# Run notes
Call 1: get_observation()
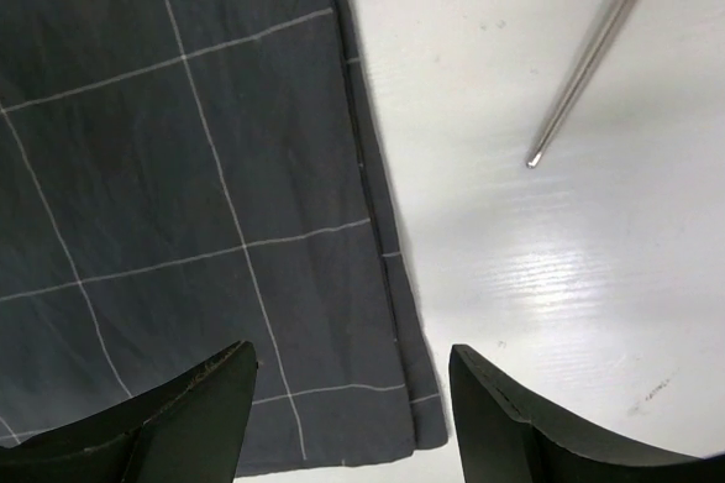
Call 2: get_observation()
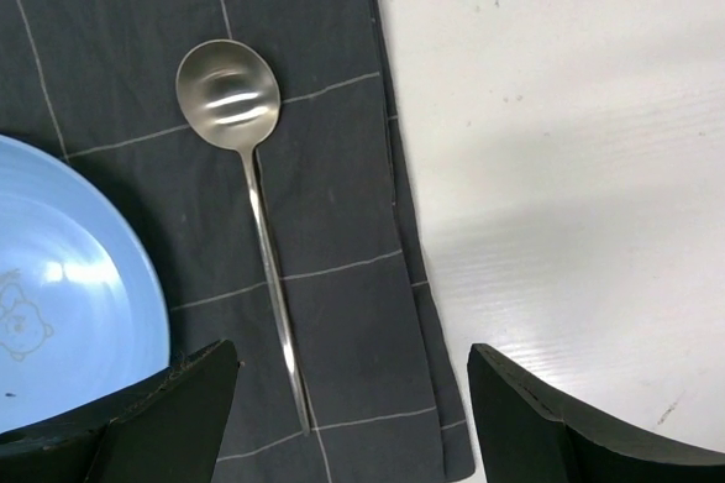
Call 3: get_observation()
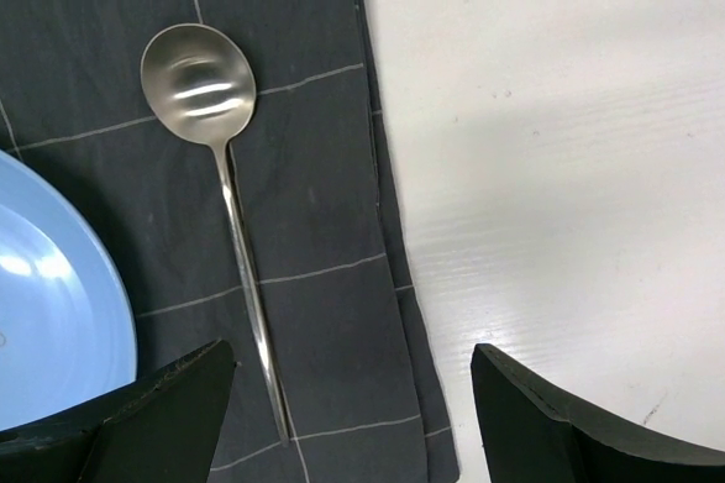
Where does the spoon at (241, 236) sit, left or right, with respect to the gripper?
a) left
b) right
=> a
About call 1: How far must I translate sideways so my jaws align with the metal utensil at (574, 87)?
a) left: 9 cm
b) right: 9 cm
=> b
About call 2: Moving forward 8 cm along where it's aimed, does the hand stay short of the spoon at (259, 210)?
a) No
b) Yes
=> b
